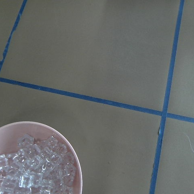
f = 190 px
- Estimate how far the point at <122, 72> lies from the ice at <31, 174> in the physical scene. Use millimetres.
- Best guess: 284 millimeters.
- What is the distance between the point at <129, 157> and the point at <47, 20>, measured point to point in millimetres?
- Looks like 388 millimeters.
- Could you work out the distance between the point at <147, 51> and the point at <123, 70> in millimetres?
- Approximately 72 millimeters.
- what is distance of the ice at <31, 174> to the camera
Use millimetres.
- Somewhere near 351 millimeters.
- Between the point at <68, 157> and the point at <11, 152>, how far is it in millimetres?
- approx 113 millimeters
- How far is the point at <123, 70> from me, looking through this camera in millimetres?
- It's 436 millimeters away.
